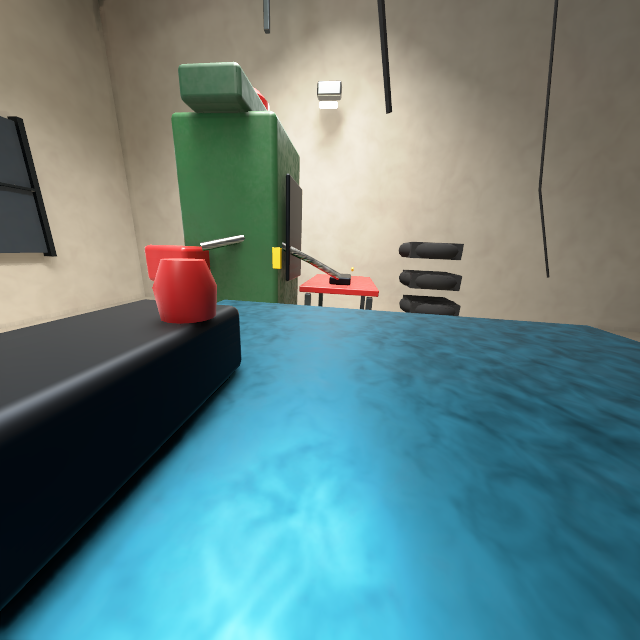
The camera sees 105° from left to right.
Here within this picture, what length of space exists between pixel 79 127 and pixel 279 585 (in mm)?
5867

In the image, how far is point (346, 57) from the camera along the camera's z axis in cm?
357.2

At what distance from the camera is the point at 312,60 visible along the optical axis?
363.3 cm

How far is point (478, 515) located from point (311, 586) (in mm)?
179

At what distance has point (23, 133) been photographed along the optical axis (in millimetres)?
2934

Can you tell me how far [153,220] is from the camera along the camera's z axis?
181.41 inches

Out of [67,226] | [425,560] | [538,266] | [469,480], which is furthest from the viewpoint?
[538,266]

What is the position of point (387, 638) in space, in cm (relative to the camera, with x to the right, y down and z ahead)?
(4.6, 21.8, 16.7)

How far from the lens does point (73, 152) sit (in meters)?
3.606

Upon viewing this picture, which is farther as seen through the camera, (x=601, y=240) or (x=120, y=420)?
(x=601, y=240)

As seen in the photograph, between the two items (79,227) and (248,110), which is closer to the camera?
(248,110)

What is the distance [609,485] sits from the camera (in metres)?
0.289

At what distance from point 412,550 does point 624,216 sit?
593.2 cm

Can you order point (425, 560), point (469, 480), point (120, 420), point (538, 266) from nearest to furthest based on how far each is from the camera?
point (425, 560)
point (120, 420)
point (469, 480)
point (538, 266)

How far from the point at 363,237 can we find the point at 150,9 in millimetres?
4728

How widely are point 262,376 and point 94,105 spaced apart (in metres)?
5.931

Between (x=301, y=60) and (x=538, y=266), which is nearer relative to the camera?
(x=301, y=60)

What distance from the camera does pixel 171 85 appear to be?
155.88 inches

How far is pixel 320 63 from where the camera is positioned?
363.1 cm

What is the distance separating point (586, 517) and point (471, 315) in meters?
4.757

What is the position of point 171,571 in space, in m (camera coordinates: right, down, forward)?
(-0.120, 0.203, 0.196)

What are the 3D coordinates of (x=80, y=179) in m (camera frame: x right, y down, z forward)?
(-3.660, -2.147, 3.724)

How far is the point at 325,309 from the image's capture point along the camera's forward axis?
1.073 metres
